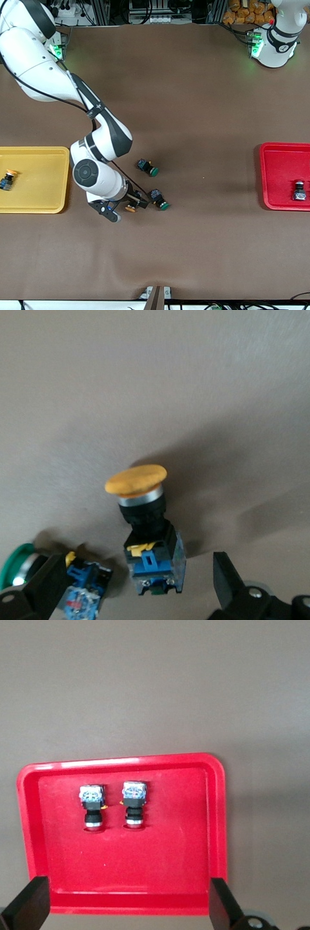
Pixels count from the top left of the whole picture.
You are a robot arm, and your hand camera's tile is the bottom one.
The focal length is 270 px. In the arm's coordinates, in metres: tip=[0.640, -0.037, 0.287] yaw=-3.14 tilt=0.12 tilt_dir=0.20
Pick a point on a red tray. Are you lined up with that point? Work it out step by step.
Red tray: at (217, 823)
Going straight down, the gripper lands at: (161, 809)
Error right in the image ≈ 0.090 m
Error up in the image ≈ -0.018 m
Image right, in the arm's axes = (cos(yaw), sin(yaw)) = (cos(-3.14), sin(-3.14)) = (-1.000, -0.002)
Image up, in the arm's axes = (-sin(yaw), cos(yaw)) = (0.002, -1.000)
Move = error right × image right + error up × image up = 0.090 × (-1.000, -0.002) + (-0.018) × (0.002, -1.000) = (-0.090, 0.018) m
Target = tip + move = (0.640, -0.037) + (-0.090, 0.018) = (0.550, -0.019) m
Length of the move = √((-0.090)² + 0.018²) = 0.092 m
Lined up (within 0.02 m)? 0.092 ≥ 0.02, so no
